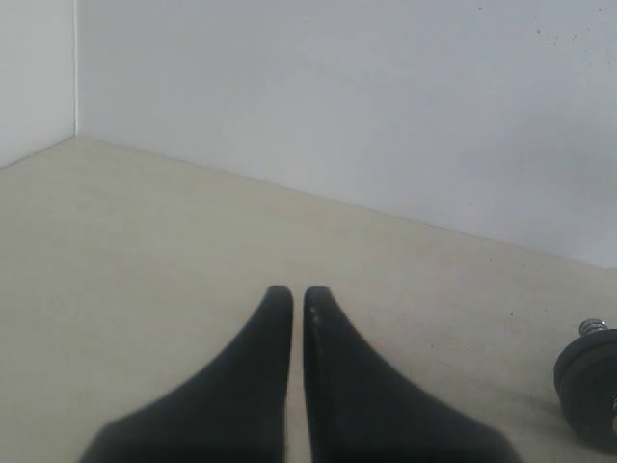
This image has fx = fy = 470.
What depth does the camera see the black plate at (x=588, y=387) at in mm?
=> 306
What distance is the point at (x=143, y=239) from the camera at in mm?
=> 446
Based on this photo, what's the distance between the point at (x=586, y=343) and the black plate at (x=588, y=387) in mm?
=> 28
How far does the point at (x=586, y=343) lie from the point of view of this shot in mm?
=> 318
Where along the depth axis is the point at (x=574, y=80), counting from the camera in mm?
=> 481
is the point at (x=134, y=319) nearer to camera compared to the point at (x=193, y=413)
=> No.
